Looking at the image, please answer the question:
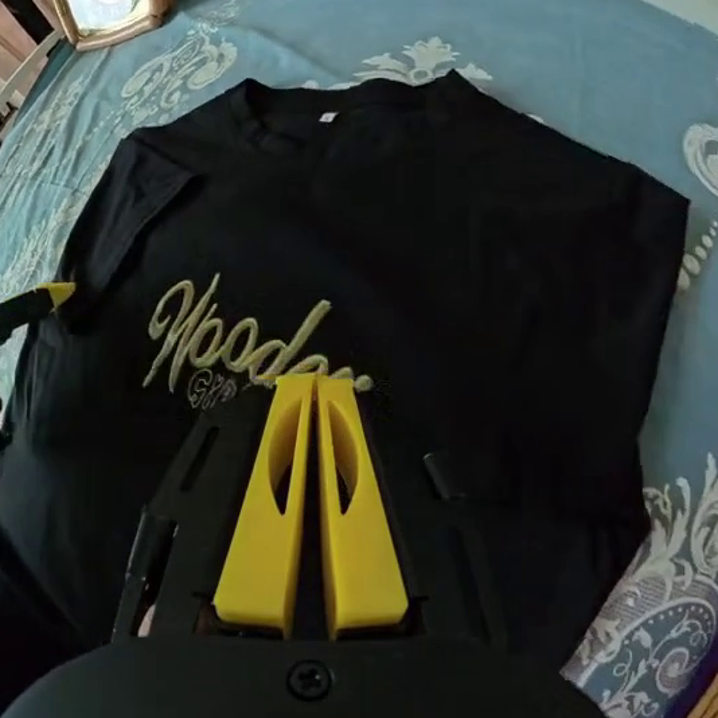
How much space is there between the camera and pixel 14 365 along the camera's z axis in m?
0.338

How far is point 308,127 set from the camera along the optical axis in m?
0.316

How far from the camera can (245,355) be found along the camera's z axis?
0.875 feet

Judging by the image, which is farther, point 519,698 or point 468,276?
point 468,276

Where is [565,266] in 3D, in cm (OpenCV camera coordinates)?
(13.9, -6.3, 23.3)

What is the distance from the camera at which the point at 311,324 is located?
0.262 meters

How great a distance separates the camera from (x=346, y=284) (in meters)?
0.264

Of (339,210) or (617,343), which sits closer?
(617,343)

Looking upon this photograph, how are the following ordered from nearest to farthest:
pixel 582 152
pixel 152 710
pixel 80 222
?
pixel 152 710 < pixel 582 152 < pixel 80 222

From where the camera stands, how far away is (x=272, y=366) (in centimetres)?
26.0

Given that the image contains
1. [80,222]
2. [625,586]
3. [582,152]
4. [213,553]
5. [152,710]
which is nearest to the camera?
[152,710]

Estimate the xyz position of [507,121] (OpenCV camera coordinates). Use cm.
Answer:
(12.5, -19.2, 26.5)

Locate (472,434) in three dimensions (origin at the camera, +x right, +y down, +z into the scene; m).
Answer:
(0.069, 0.045, 0.221)

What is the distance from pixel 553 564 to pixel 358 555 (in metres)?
0.190

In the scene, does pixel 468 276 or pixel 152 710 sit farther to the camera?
pixel 468 276

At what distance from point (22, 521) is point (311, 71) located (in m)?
0.571

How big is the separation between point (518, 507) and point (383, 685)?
19.1 centimetres

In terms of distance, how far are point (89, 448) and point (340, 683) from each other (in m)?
0.340

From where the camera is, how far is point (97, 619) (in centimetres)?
22.4

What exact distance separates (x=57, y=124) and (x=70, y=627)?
0.809 metres

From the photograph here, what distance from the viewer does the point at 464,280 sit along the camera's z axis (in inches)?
9.75

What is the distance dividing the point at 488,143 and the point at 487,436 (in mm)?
221

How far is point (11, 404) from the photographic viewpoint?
1.045 feet
